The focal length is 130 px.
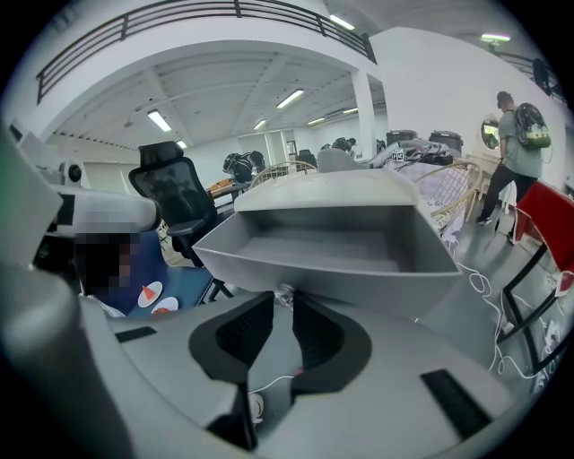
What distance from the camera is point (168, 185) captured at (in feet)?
2.316

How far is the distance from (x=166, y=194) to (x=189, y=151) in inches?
221.95

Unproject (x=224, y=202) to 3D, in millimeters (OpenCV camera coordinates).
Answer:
(-731, -297, 1512)

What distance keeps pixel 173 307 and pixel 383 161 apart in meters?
1.680

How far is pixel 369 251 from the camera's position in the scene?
0.505 ft

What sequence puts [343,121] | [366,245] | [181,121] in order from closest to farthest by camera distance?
[366,245]
[181,121]
[343,121]

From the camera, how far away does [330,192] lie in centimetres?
16.5

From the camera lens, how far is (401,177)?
0.452 feet

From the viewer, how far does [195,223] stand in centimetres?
49.9

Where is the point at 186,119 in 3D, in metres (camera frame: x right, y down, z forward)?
(-2.708, -2.938, 2.604)

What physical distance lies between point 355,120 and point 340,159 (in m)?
5.986

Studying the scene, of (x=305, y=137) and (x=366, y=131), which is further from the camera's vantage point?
(x=305, y=137)

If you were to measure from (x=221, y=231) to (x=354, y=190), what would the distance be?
0.606ft

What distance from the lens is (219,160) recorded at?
5024mm

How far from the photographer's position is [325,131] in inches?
224.55

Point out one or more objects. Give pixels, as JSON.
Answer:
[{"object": "small metal knob", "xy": [284, 292]}]

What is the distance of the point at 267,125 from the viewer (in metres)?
4.930

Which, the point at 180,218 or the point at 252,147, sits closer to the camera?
the point at 180,218
